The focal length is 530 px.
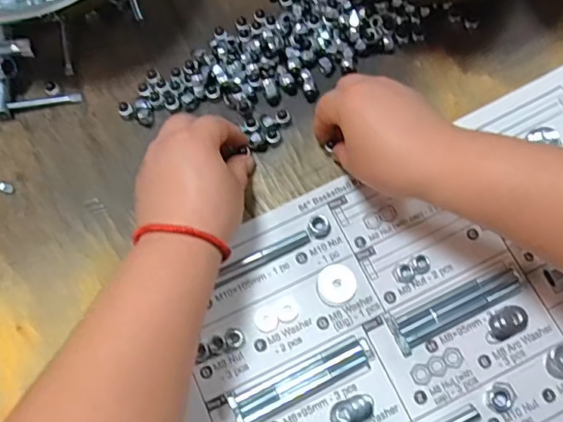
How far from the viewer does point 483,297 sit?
0.372 metres

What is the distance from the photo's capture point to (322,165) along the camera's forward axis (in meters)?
0.434

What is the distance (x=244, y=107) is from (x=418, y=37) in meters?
0.167

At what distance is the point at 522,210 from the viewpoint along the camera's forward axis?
29.6 centimetres

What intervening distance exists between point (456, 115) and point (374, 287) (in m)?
0.167

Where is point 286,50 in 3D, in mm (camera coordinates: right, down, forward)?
(5, -140, 463)

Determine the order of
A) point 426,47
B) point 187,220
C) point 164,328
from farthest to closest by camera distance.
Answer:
1. point 426,47
2. point 187,220
3. point 164,328

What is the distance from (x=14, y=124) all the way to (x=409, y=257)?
0.359 meters

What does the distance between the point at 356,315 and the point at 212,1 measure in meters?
0.323

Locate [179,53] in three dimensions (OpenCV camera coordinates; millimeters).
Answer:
(-90, -140, 481)

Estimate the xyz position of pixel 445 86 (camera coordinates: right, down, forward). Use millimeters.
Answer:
(142, -108, 450)

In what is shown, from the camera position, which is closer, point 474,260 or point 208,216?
point 208,216

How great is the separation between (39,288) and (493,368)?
35.0cm

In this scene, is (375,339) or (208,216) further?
(375,339)

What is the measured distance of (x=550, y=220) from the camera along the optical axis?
29.1cm

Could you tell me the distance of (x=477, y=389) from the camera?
359 mm

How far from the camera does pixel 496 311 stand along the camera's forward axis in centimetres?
37.5

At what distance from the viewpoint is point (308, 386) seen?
0.366m

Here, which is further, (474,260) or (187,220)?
(474,260)

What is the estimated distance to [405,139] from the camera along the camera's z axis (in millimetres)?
331

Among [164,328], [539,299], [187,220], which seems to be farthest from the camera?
[539,299]

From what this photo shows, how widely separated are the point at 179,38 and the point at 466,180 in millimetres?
309

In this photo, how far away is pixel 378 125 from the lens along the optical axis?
34.1cm
